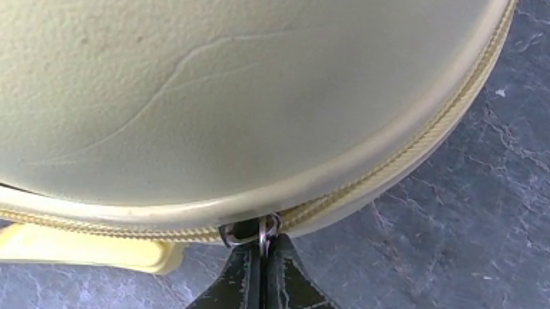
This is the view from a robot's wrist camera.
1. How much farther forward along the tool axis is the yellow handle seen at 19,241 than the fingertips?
0.6 centimeters.
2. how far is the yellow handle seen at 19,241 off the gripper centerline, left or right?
7.1 centimeters to the left.
